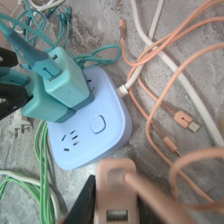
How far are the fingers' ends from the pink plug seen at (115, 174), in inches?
I'd put it at 0.7 in.
